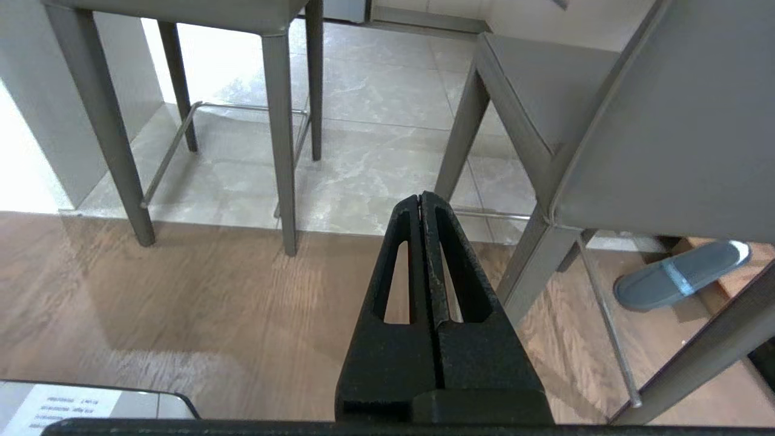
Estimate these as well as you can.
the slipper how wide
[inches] 4.1 inches
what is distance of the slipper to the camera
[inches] 37.9 inches
